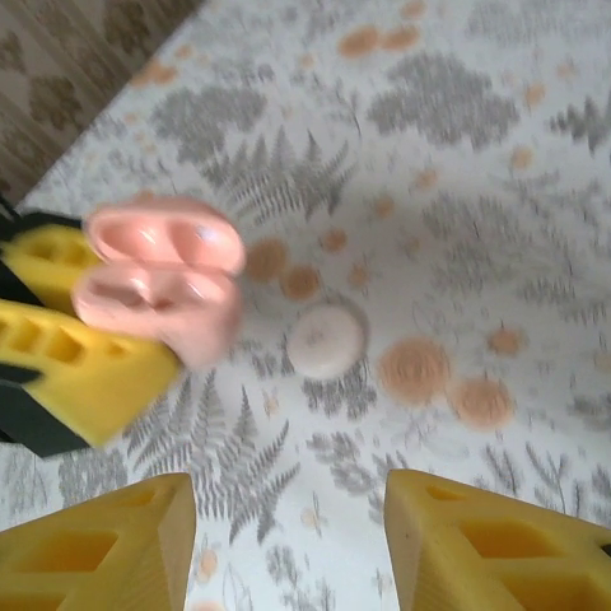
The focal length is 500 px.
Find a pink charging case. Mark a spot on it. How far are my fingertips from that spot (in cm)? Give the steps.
Where the fingertips would meet: pixel (290, 494), depth ≈ 9.3 cm
Pink charging case: pixel (173, 257), depth ≈ 15.0 cm
Forward = object depth - fingertip depth = 15.0 - 9.3 = 5.7 cm
Right of the fingertips ≈ -3.4 cm
Down from the fingertips ≈ -5.0 cm
Distance = √(forward² + right² + down²) = √(5.7² + (-3.4)² + (-5.0)²) = 8.3 cm
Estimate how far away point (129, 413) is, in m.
0.152
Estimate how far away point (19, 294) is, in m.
0.167
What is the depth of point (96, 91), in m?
0.668
